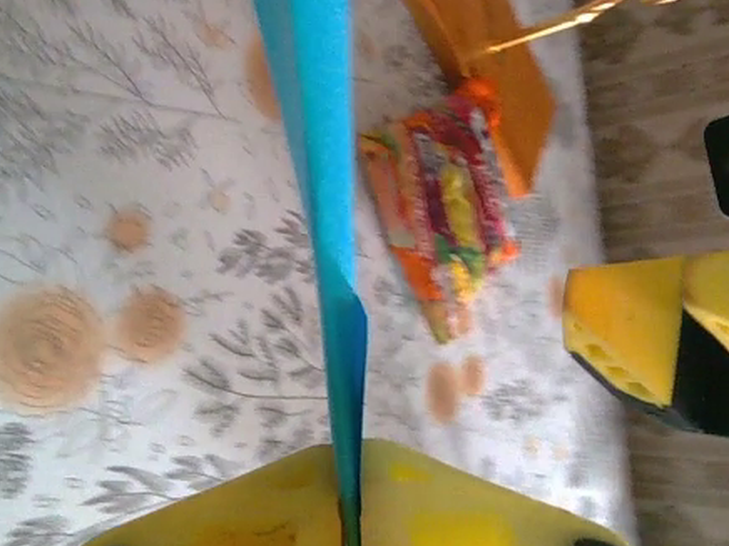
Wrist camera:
more remote of the point at (587, 60) and the point at (361, 114)	The point at (587, 60).
the point at (377, 221) distance from viewpoint	15.0 in.
the point at (358, 50) range from camera	15.0 in.
3D dist the point at (14, 217) to the point at (358, 50)	9.1 in.
range to the point at (691, 117)	27.4 in.
range to the point at (14, 217)	8.4 in.
the point at (17, 104) range from camera	8.5 in.
the point at (17, 104)–the point at (587, 60) distance	27.1 in.
